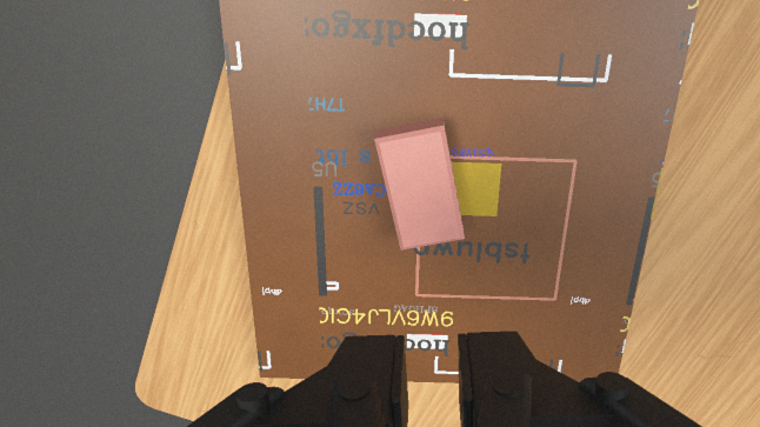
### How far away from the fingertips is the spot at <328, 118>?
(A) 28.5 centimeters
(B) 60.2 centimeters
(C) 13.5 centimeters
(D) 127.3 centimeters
C

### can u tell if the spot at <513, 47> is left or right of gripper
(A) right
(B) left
A

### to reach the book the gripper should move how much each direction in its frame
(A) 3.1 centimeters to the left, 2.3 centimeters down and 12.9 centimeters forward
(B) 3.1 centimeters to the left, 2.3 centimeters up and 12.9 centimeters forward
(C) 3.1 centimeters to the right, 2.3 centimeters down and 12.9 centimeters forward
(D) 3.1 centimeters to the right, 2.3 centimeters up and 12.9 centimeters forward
D

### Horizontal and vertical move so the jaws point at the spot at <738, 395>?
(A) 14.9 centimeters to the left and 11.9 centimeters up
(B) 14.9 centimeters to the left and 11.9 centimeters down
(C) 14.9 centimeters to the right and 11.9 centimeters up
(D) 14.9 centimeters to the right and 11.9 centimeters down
D

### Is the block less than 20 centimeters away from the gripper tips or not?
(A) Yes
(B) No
A

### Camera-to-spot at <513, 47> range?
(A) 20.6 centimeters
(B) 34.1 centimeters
A

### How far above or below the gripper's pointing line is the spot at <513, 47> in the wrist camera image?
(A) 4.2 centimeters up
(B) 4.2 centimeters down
A

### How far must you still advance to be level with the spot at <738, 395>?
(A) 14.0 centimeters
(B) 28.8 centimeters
A

